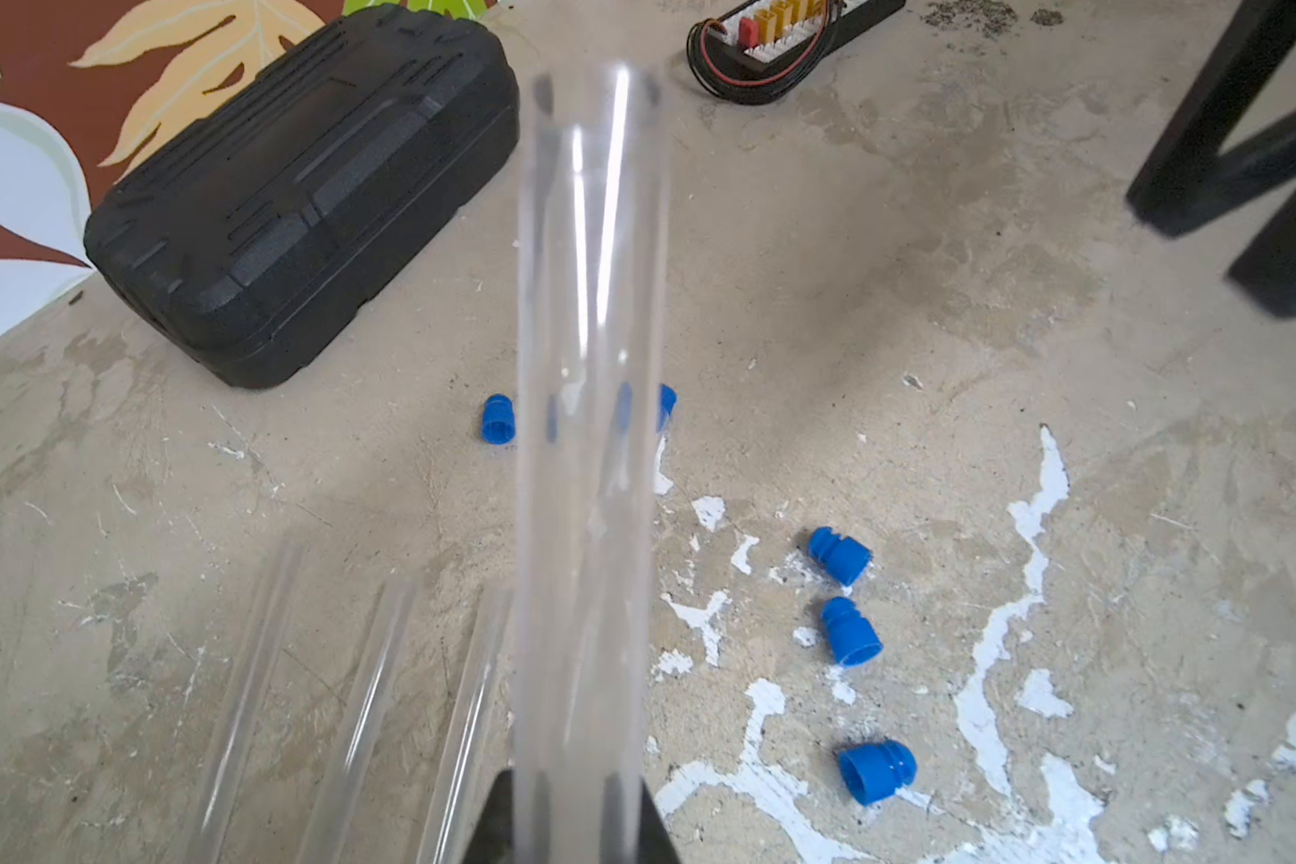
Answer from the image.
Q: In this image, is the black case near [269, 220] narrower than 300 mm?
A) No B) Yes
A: B) Yes
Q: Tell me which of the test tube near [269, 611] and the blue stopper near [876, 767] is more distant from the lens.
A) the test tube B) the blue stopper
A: A) the test tube
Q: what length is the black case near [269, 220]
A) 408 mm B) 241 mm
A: B) 241 mm
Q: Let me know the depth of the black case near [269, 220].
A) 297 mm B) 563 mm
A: A) 297 mm
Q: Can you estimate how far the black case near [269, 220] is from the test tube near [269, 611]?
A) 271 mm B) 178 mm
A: B) 178 mm
